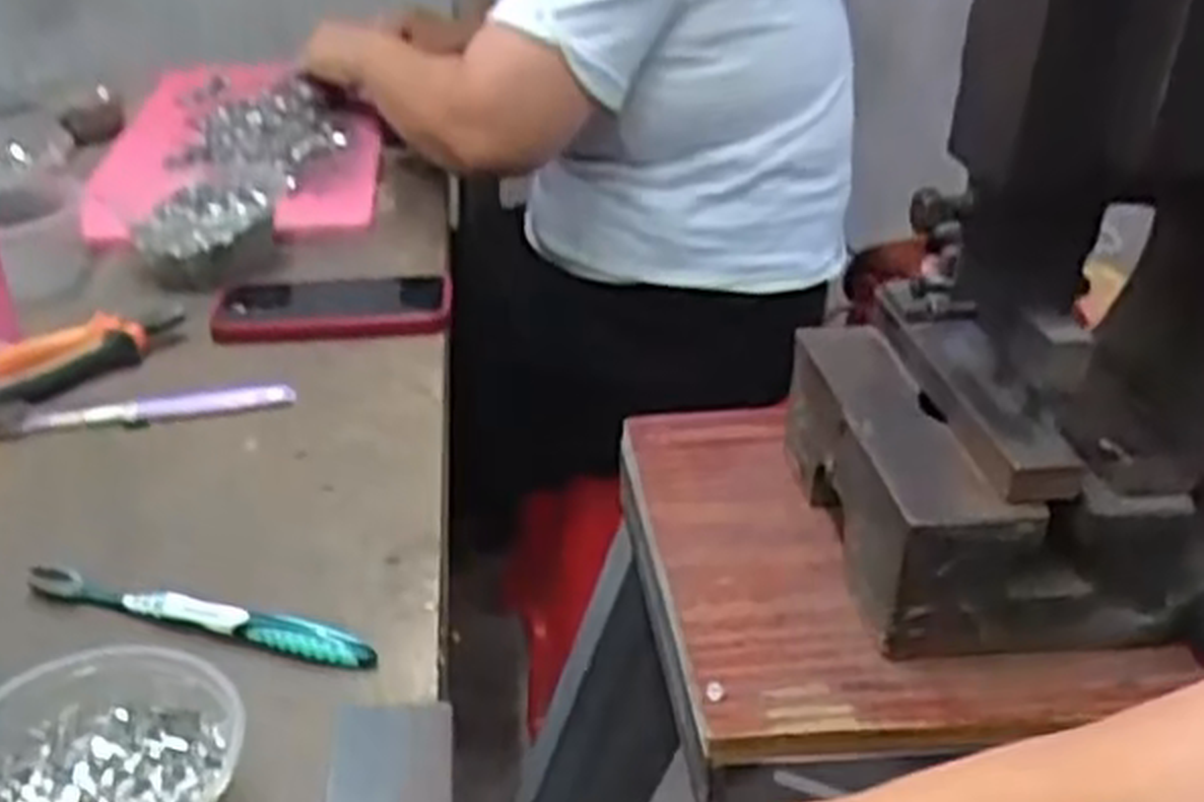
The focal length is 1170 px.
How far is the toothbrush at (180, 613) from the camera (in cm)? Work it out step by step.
Edge pixels: (29, 573), (377, 658)
Real size across the line of sight ≈ 16.8 cm
Size in the image = √((377 - 29)² + (658 - 573)²) = 358 px
Depth = focal length × real size / size in the image = 1170 × 16.8 / 358 = 54.9 cm
